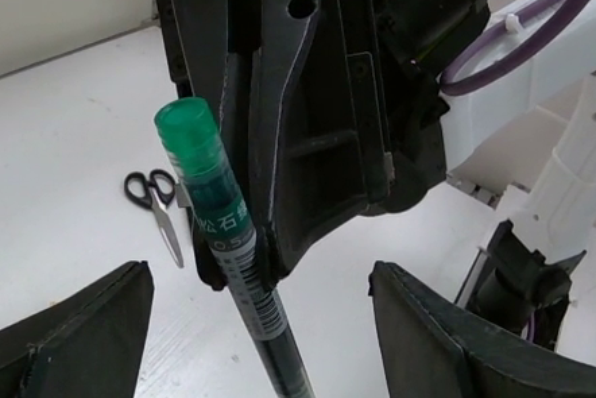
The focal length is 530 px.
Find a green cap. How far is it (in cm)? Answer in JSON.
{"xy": [186, 124], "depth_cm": 8.5}
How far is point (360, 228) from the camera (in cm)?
70.0
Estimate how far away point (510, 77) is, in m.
0.295
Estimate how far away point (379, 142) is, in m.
0.174
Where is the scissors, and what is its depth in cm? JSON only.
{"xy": [153, 199], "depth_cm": 64.4}
